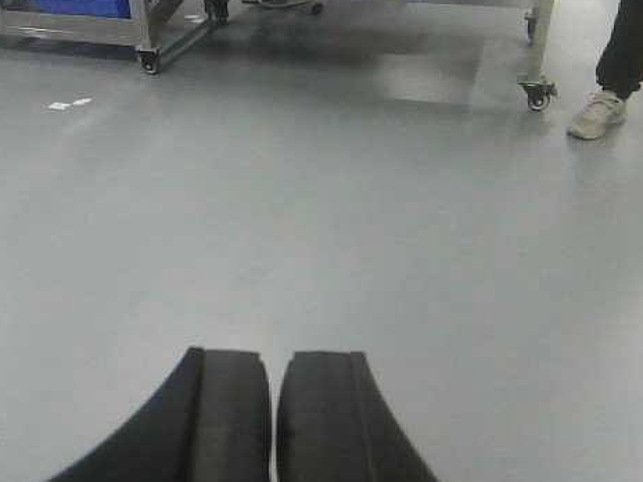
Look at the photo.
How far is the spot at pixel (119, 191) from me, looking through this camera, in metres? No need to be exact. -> 1.88 metres
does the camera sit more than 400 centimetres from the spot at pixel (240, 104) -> no
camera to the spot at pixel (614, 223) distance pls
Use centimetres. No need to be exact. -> 179 centimetres
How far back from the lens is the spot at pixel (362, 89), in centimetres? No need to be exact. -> 252 centimetres
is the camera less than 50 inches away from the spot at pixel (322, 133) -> no
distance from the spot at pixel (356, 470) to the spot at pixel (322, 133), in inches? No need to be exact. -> 85 inches
